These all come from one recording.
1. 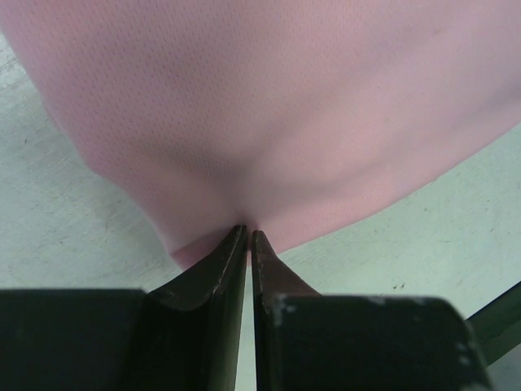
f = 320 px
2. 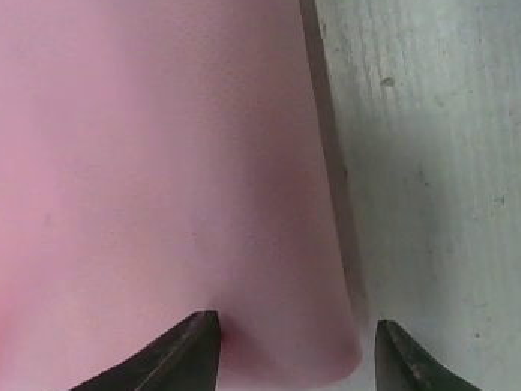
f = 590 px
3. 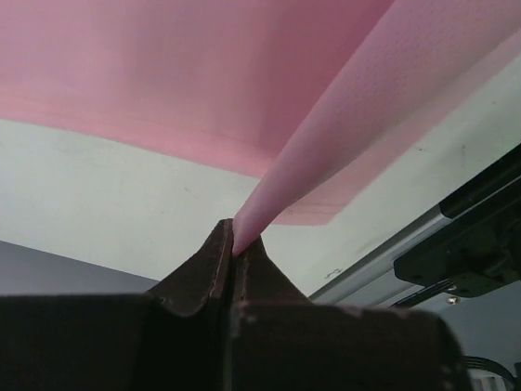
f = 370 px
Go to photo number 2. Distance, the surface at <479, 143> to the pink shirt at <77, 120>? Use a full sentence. The surface at <479, 143> and the pink shirt at <77, 120> sit about 99mm from each other.
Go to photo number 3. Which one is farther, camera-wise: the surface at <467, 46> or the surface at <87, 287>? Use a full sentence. Comparing the surface at <87, 287> and the surface at <467, 46>, the more distant object is the surface at <87, 287>.
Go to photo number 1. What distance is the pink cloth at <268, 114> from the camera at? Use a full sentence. The pink cloth at <268, 114> sits 126mm from the camera.
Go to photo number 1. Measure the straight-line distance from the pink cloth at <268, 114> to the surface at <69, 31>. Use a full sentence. The distance of the pink cloth at <268, 114> from the surface at <69, 31> is about 70mm.
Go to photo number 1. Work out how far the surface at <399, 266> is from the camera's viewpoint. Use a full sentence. The distance between the lens and the surface at <399, 266> is 217mm.
